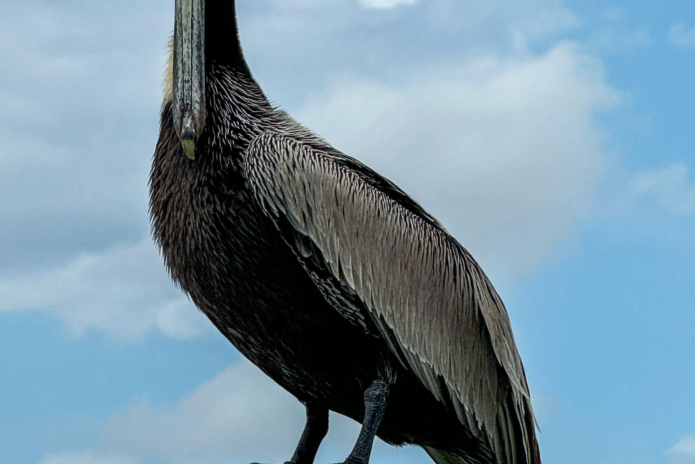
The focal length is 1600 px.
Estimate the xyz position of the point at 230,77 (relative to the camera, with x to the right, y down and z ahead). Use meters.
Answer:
(-0.49, -0.64, 6.63)

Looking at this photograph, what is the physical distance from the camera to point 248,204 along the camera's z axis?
20.8 ft

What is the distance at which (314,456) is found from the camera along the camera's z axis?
689 centimetres

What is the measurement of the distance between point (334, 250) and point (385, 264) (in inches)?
11.3

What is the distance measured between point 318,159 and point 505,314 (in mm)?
1200

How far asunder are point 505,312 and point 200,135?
64.9 inches

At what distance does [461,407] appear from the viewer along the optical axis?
6645mm

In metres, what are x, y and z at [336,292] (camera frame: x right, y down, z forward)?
(-0.04, 0.24, 6.32)

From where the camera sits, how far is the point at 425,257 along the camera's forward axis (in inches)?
265

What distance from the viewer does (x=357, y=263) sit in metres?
6.37

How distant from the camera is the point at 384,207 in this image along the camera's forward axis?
6.64m

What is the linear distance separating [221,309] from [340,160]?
2.58ft

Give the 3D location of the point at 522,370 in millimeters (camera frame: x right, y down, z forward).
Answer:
(761, 603, 7035)

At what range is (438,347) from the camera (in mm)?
6588

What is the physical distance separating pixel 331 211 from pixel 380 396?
2.47 feet

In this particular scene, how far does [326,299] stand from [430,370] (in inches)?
20.4

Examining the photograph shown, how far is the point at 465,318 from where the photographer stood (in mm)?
6813

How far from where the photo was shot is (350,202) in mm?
6468
